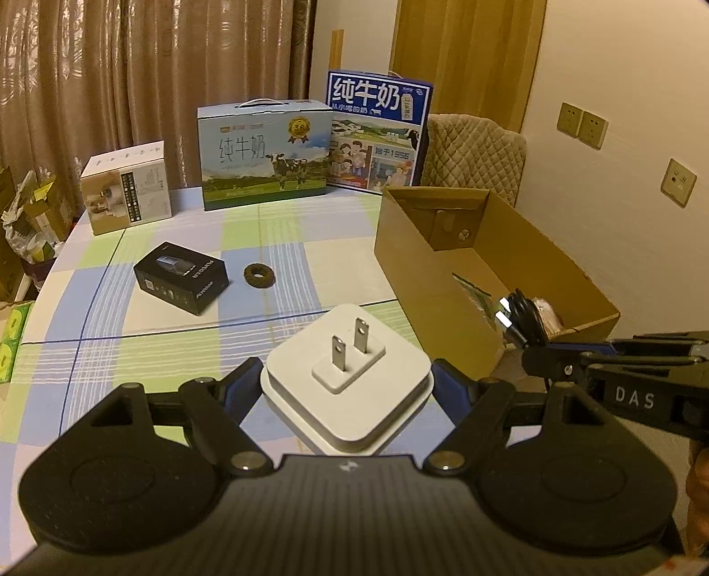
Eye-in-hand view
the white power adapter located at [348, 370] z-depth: 5.0 in.
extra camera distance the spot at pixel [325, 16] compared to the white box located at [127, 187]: 18.9 in.
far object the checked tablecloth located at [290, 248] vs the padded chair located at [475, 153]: The padded chair.
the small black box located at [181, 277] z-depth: 16.6 in.
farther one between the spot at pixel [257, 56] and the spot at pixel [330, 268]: The spot at pixel [257, 56].
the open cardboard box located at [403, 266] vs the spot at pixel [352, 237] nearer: The open cardboard box located at [403, 266].
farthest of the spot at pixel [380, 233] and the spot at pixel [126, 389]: The spot at pixel [380, 233].
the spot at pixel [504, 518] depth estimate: 1.7 in.
